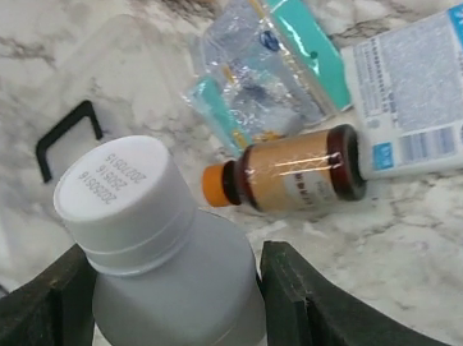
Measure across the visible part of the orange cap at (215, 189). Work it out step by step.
Actual size: about 2.6 cm
Opposite edges: (211, 166), (218, 206)
Size in the image = sqrt((218 - 211)^2 + (206 - 166)^2) = 41 px
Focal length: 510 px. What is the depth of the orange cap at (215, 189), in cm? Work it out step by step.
Distance = focal length * actual size / size in the image = 510 * 2.6 / 41 = 32.3 cm
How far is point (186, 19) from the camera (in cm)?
39.5
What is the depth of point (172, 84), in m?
0.40
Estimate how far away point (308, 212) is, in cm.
32.4
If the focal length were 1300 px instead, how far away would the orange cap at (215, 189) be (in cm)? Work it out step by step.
Distance = focal length * actual size / size in the image = 1300 * 2.6 / 41 = 82.4 cm
